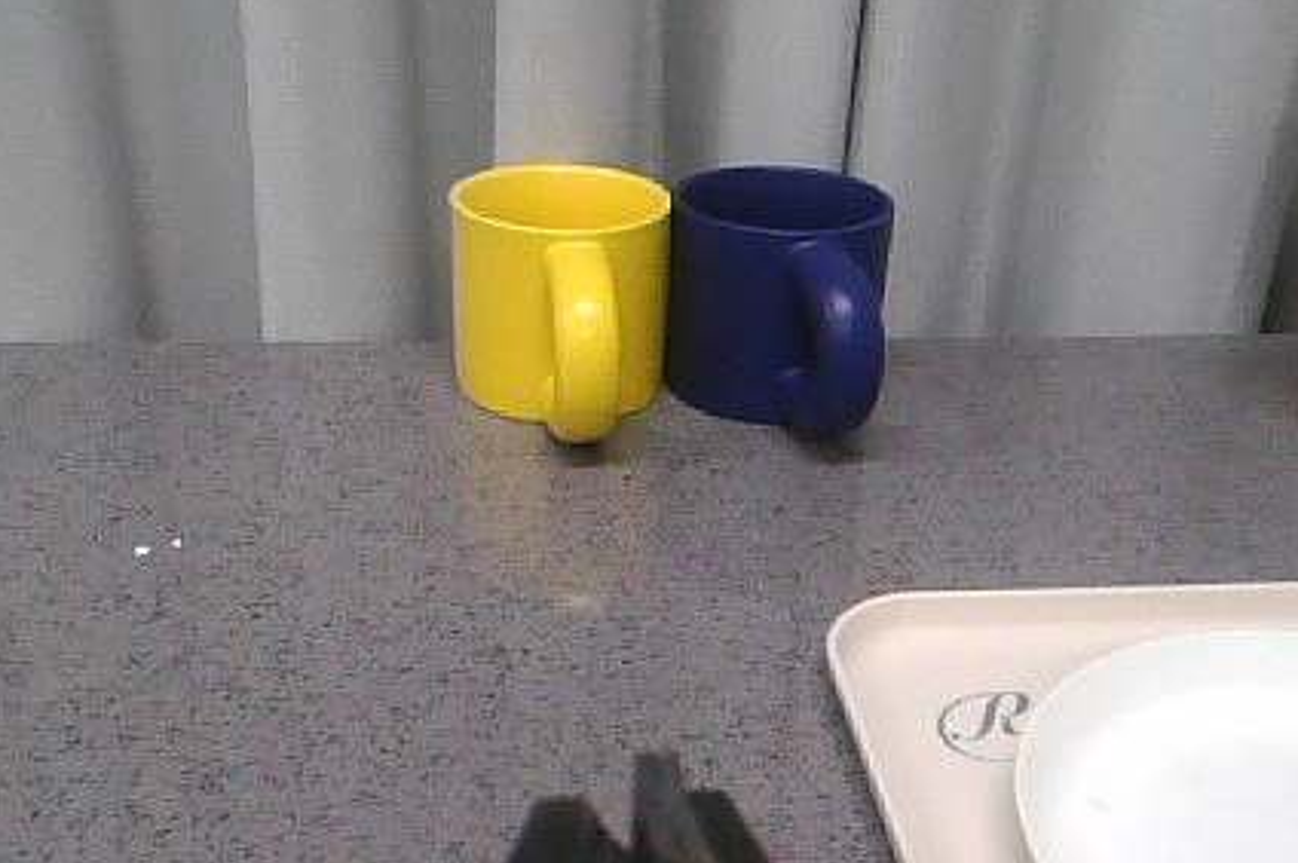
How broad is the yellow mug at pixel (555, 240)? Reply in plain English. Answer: The real-world width of the yellow mug at pixel (555, 240) is close to 84 mm.
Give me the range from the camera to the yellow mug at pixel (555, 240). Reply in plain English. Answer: The estimated depth of the yellow mug at pixel (555, 240) from the camera is 558 mm.
